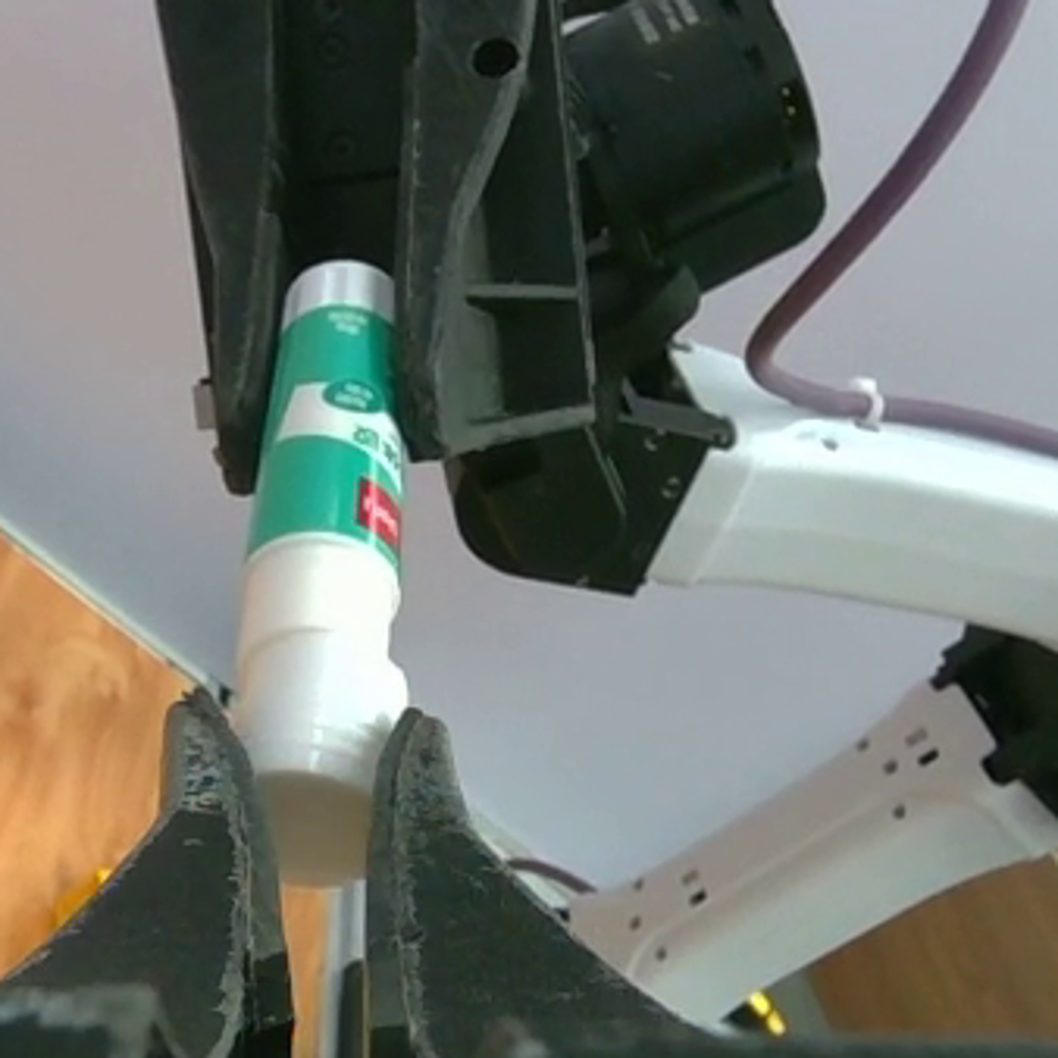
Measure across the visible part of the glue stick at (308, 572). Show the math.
Physical size: about 1.8 cm
Endpoints: (245, 572), (399, 572)
Size in pixels = 399 - 245 = 154 px
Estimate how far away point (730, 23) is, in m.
0.312
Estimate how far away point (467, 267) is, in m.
0.213
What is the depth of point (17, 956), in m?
0.552
